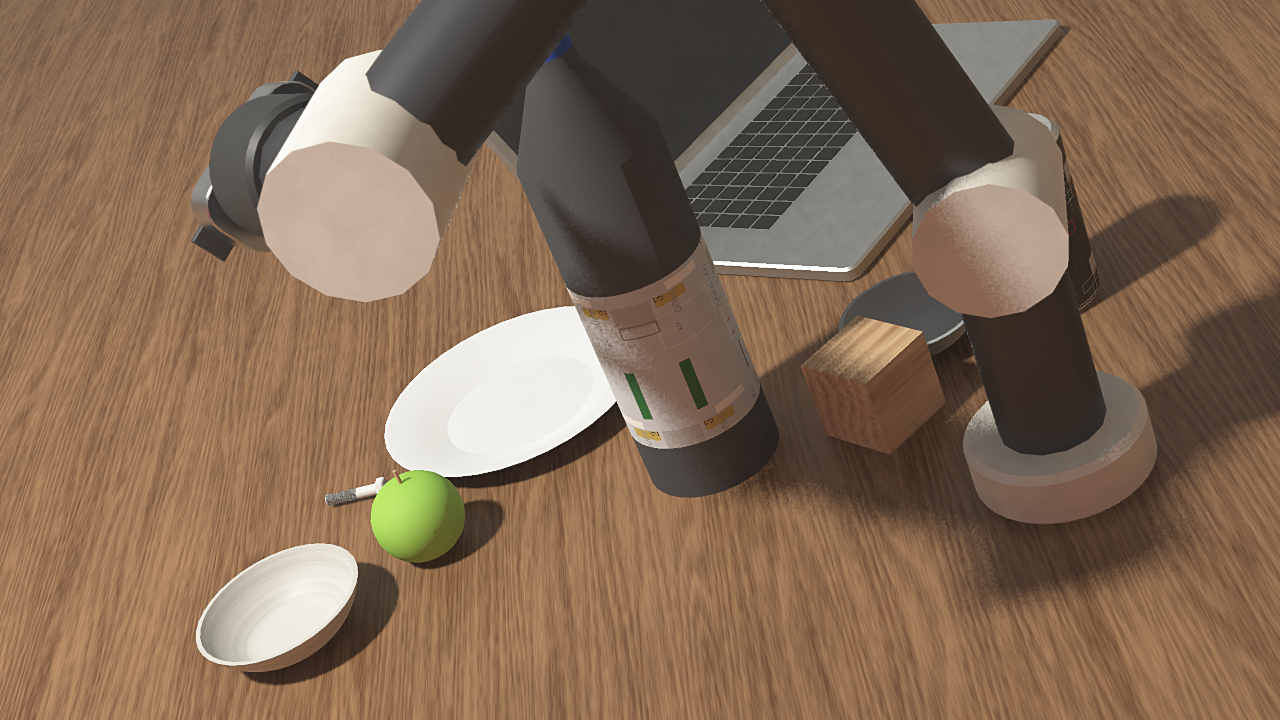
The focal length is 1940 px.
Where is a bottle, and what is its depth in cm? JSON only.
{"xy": [642, 279], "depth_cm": 112.7}
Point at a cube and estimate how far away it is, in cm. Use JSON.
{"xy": [874, 384], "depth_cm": 115.6}
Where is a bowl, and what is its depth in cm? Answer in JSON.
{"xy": [279, 609], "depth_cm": 126.4}
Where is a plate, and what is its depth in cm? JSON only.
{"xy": [500, 397], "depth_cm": 138.9}
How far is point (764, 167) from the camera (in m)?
1.522
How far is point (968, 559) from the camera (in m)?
1.075
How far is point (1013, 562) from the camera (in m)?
1.060
